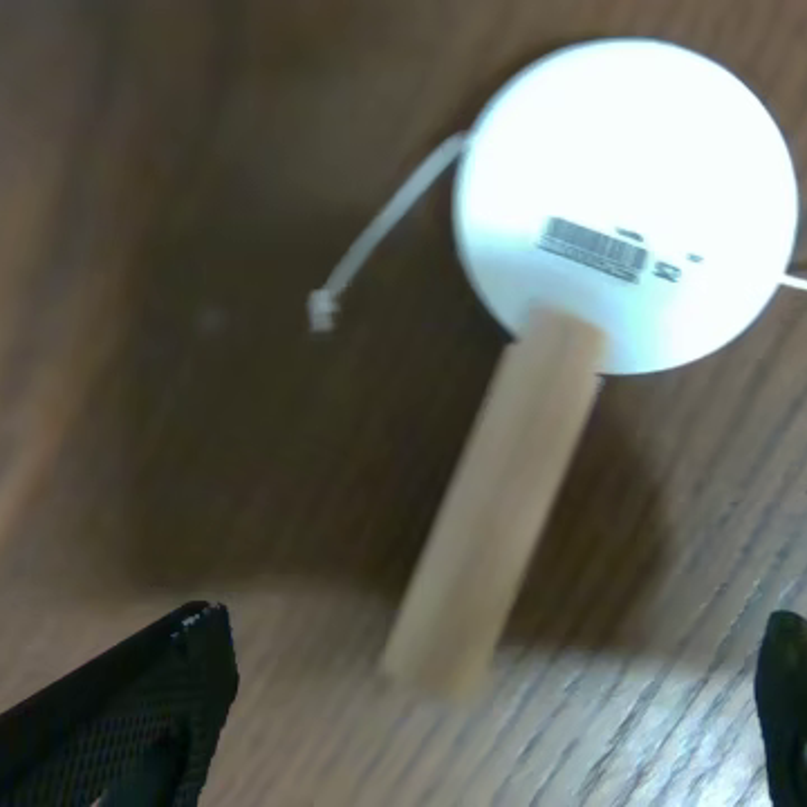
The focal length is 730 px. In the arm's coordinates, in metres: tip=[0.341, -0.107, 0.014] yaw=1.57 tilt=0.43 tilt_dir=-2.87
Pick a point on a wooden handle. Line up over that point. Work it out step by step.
Wooden handle: pixel (503, 498)
Where the gripper would land: (501, 620)
Offset right in the picture ≈ 0.000 m
Offset up in the picture ≈ 0.020 m
Picture right, in the arm's axes = (cos(yaw), sin(yaw)) = (cos(1.57), sin(1.57)) = (0.001, 1.000)
Picture up, in the arm's axes = (-sin(yaw), cos(yaw)) = (-1.000, 0.001)
Move = offset right * picture right + offset up * picture up = 0.000 * (0.001, 1.000) + 0.020 * (-1.000, 0.001) = (-0.020, 0.000) m
Goal = tip + move = (0.341, -0.107) + (-0.020, 0.000) = (0.321, -0.107) m
Distance to move = sqrt((-0.020)^2 + 0.000^2) = 0.02000 m
Lined up already (within 0.02 m)? 0.02000 >= 0.02, so no
